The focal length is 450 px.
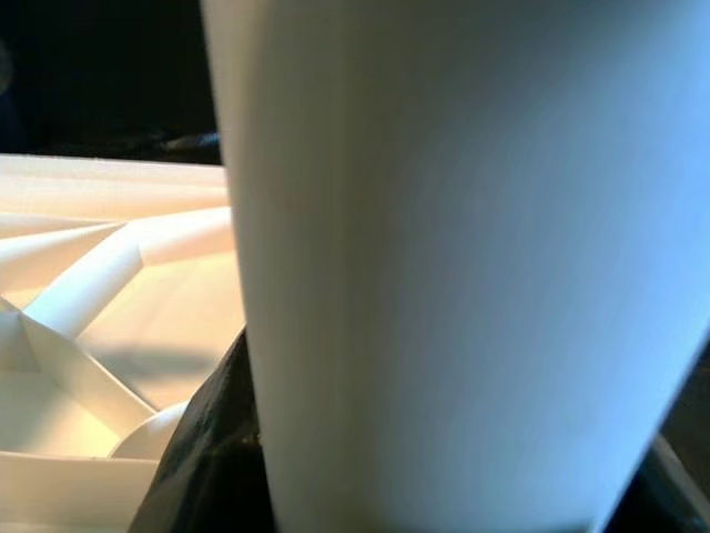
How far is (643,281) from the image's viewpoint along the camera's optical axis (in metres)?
0.051

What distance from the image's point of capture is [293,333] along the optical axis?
58 millimetres

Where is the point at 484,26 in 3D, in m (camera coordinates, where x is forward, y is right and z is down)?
(0.042, 0.012, -0.022)

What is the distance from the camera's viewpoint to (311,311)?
55 mm

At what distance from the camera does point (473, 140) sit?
0.045 metres

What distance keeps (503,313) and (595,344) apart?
12 mm

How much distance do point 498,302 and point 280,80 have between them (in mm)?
34

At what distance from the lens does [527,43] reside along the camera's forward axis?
0.140ft

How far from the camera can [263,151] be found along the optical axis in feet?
0.168

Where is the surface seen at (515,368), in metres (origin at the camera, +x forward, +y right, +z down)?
(0.054, 0.019, 0.013)

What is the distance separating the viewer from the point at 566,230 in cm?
4.8

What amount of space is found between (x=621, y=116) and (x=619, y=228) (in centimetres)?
1.2

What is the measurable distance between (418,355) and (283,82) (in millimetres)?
34

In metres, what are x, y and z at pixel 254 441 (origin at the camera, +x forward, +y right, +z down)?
(0.062, -0.014, 0.025)

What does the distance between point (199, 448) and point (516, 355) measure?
4.3 cm

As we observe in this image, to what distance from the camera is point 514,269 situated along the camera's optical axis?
0.050m

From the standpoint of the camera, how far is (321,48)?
44 millimetres
